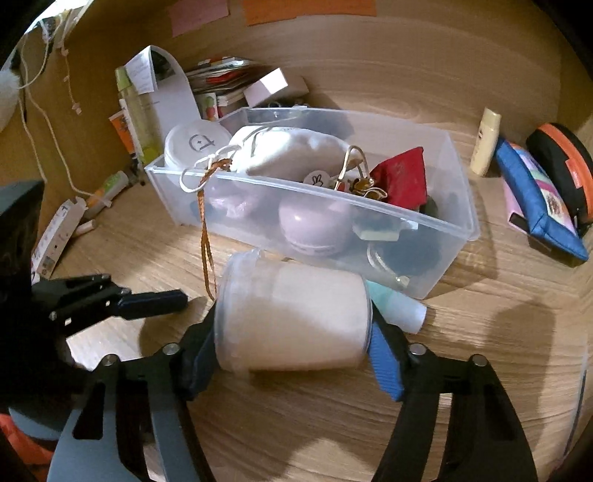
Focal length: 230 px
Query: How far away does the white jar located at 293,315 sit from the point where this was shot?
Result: Approximately 9.5 centimeters.
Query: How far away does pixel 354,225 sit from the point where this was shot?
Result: Approximately 12.2 centimeters.
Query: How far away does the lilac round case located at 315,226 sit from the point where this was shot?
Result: Approximately 13.9 centimeters.
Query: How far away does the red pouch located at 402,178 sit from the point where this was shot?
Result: Approximately 16.0 centimeters.
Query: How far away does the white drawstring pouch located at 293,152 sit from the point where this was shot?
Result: Approximately 13.8 centimeters.
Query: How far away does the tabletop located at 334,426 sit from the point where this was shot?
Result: Approximately 9.9 centimeters.
